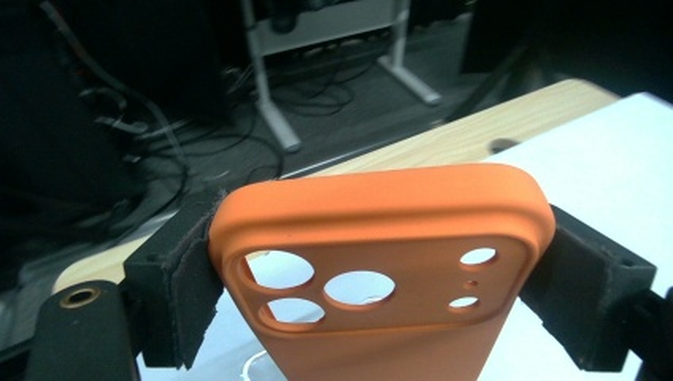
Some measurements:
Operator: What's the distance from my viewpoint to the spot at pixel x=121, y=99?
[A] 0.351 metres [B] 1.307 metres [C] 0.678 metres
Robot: B
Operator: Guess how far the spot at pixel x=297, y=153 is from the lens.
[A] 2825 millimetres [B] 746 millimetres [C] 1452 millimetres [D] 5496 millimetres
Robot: C
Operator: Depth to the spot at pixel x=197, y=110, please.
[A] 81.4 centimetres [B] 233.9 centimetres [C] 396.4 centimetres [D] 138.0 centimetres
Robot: D
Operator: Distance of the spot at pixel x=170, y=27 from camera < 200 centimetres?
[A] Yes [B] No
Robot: A
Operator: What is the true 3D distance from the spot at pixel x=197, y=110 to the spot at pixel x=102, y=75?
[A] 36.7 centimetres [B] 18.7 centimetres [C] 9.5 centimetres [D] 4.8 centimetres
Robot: A
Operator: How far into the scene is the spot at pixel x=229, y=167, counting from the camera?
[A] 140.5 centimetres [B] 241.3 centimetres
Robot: A
